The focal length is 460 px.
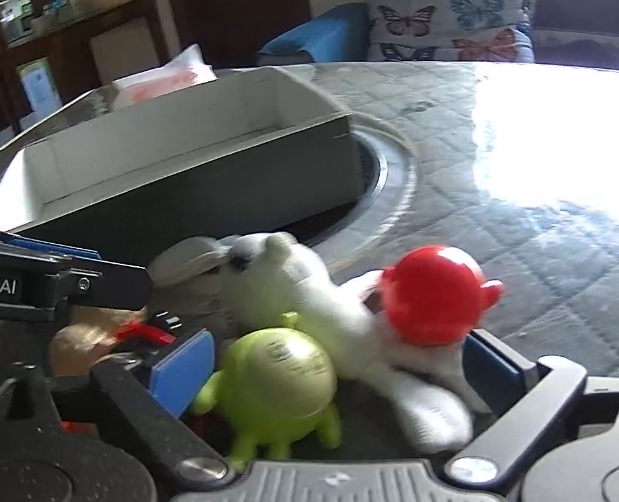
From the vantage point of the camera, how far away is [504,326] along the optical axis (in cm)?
22.7

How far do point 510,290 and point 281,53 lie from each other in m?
1.31

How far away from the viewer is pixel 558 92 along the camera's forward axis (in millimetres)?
458

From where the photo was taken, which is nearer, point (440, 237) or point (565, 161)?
point (440, 237)

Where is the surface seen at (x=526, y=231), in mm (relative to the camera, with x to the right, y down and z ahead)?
(144, -12, 284)

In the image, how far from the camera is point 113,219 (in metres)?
0.28

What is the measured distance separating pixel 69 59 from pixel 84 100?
2315mm

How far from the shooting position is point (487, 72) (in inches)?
21.12

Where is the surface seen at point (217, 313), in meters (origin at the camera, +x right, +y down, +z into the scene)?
(-0.056, 0.038, 0.278)

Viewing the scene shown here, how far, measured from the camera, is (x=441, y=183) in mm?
345

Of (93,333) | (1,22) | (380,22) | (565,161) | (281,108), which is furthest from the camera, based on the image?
(1,22)

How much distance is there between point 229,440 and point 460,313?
115 mm

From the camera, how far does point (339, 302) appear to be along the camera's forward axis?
8.57 inches

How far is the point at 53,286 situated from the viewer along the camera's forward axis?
0.412 ft

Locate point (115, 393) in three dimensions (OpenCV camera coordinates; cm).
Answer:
(-3.6, 2.6, 7.8)

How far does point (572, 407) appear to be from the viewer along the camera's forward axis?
74mm

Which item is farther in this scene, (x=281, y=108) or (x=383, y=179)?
(x=281, y=108)

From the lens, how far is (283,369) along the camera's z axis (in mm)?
176

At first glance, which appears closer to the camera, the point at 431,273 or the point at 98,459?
the point at 98,459

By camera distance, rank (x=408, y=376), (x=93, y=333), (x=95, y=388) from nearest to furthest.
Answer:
(x=95, y=388), (x=408, y=376), (x=93, y=333)

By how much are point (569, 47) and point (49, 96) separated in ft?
12.68

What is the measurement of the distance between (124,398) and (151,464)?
0.02 meters

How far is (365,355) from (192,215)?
0.529 feet
